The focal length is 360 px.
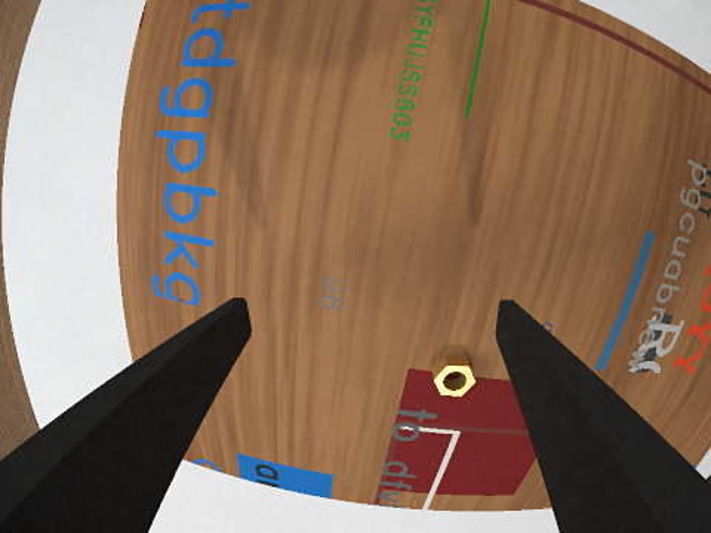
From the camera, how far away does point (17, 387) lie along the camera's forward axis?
1.507 meters

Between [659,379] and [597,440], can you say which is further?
[659,379]

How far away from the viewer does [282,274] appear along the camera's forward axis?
14.5 cm

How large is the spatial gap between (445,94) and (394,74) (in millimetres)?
20

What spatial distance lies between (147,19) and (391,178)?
0.136 metres

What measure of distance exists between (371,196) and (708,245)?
0.566 feet

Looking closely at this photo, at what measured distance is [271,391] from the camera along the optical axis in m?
0.165

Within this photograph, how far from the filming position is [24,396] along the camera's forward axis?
4.975ft

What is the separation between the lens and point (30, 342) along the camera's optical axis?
0.189 metres

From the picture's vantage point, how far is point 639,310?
0.131 meters

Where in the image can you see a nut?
(454, 384)

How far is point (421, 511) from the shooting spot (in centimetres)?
18.8

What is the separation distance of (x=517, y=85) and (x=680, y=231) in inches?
4.19

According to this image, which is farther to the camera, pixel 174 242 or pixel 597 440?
pixel 174 242

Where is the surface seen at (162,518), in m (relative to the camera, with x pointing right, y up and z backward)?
(-0.186, -0.226, -0.237)

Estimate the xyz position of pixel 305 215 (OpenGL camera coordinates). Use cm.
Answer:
(-1.9, 2.0, -13.6)

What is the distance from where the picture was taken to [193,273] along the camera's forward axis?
0.493 feet

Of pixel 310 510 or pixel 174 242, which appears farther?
pixel 310 510
